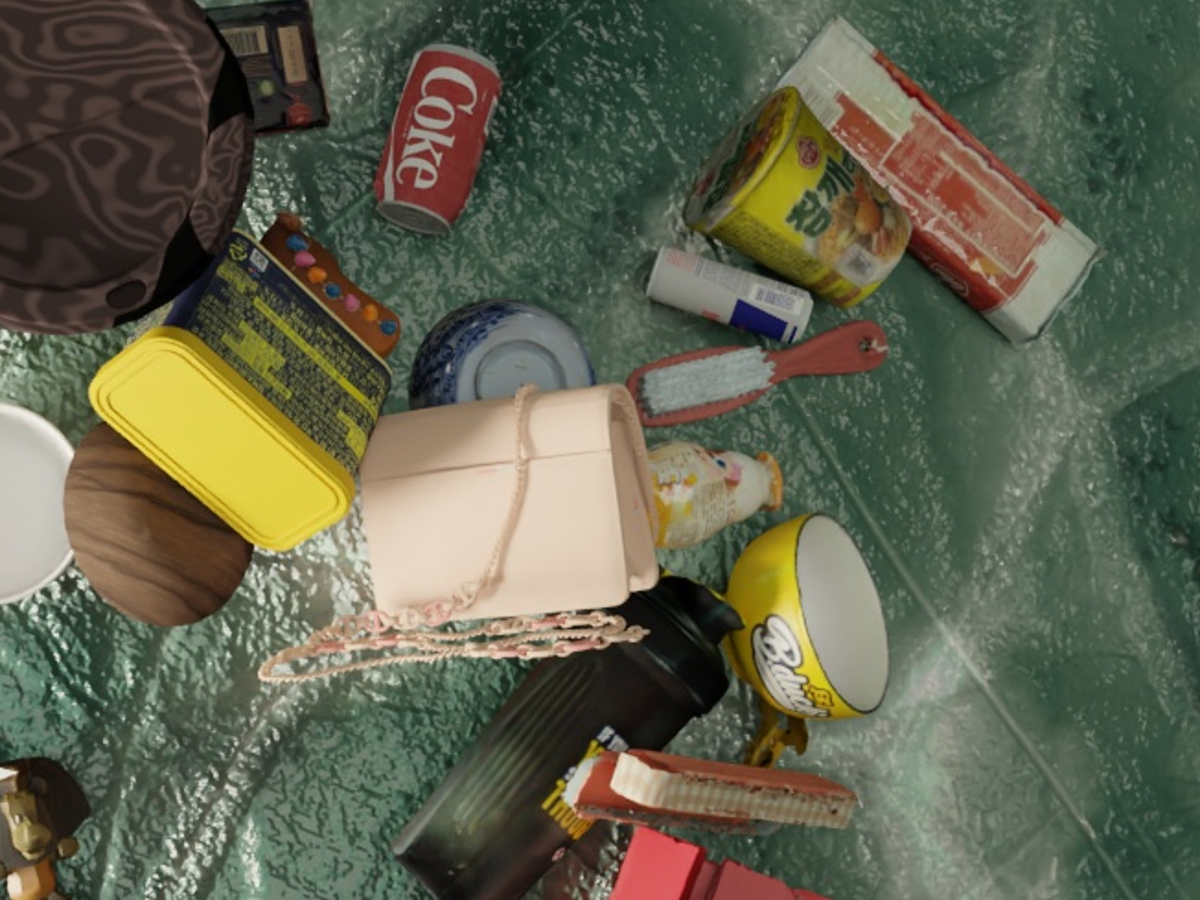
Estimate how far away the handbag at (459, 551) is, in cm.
84.9
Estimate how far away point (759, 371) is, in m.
0.988
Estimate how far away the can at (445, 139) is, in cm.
95.8
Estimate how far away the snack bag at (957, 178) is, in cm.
103.1
